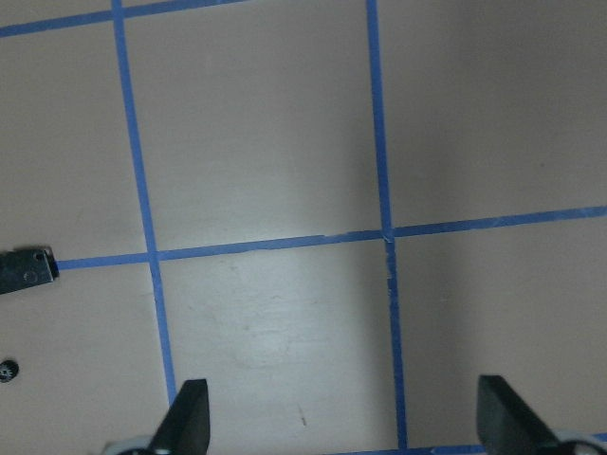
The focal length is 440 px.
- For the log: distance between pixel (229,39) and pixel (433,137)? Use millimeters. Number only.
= 217
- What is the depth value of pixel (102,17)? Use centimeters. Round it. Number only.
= 42
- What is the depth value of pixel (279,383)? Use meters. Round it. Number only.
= 0.46
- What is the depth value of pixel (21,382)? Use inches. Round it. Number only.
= 19
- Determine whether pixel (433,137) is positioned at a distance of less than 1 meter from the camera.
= yes
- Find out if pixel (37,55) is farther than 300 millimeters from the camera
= yes
